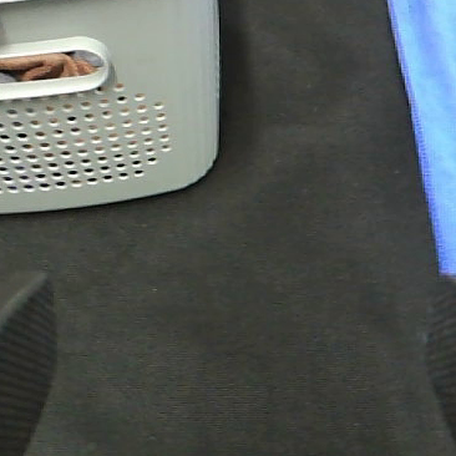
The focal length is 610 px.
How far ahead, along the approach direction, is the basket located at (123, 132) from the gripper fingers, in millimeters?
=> 256
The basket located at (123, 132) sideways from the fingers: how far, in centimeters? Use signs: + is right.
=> -7
